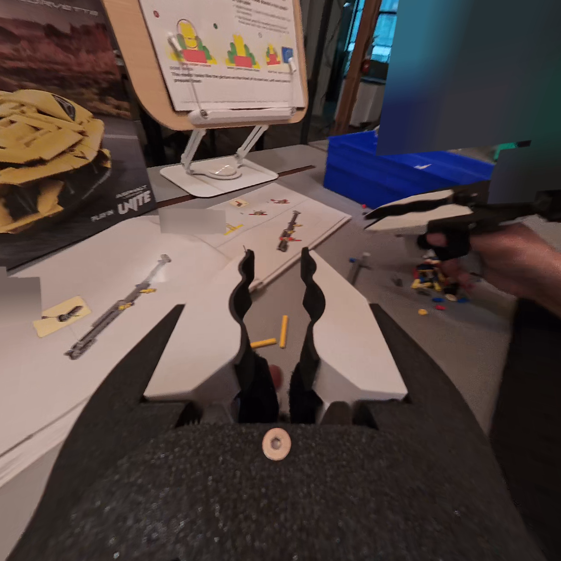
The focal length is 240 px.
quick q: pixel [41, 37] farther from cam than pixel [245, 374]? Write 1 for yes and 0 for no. 1
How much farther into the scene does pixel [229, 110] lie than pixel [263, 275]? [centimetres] 7.0
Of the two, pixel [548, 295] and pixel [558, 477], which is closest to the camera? pixel [558, 477]
